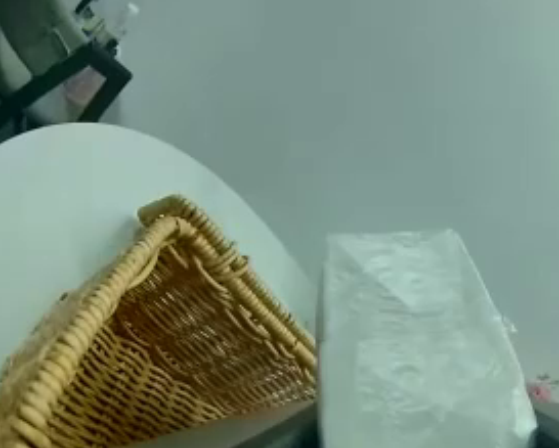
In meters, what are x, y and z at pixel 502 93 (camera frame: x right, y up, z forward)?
(0.481, 0.325, 0.563)

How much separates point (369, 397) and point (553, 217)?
708 mm

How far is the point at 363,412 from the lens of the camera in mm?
68

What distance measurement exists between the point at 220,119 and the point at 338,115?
0.957 feet

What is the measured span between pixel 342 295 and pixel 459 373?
0.040 m

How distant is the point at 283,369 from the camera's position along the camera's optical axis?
212 mm

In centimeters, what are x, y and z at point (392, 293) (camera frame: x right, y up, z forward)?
(3.2, -2.1, 8.6)

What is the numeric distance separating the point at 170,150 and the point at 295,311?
268mm

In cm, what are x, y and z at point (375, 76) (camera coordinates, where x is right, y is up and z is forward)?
(19.9, 34.7, 67.1)

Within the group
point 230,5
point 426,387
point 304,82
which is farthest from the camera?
point 230,5

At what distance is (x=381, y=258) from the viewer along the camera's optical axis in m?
0.094

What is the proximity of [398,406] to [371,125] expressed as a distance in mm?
677

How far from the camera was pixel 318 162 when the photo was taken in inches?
27.48

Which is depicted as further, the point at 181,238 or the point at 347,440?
the point at 181,238

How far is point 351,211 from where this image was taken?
661 mm

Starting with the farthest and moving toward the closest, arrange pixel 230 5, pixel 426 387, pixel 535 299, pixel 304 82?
pixel 230 5 → pixel 304 82 → pixel 535 299 → pixel 426 387

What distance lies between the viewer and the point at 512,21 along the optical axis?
565 mm

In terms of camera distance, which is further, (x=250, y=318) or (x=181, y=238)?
(x=250, y=318)

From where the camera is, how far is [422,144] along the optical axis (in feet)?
2.035

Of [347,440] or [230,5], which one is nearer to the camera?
[347,440]

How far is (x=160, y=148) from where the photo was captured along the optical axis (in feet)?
1.205

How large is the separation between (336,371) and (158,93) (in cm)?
94.9

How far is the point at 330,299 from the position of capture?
90mm
